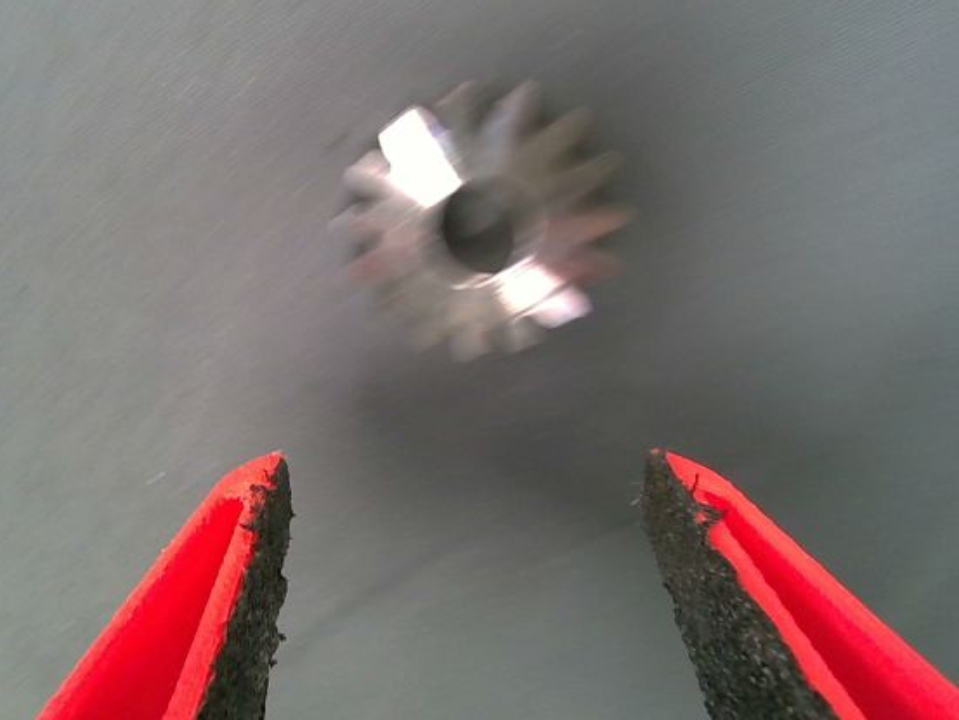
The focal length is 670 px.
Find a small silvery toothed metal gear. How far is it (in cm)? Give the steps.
Location: (476, 217)
Edges: (368, 283), (603, 153)
Apparent span = sqrt((603 - 368)^2 + (283 - 153)^2) = 269 px
Actual span ≈ 4.8 cm
Depth = focal length * actual span / apparent span = 670 * 4.8 / 269 = 12.0 cm
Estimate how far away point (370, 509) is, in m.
0.150
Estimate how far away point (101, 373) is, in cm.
13.7
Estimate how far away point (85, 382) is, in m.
0.137
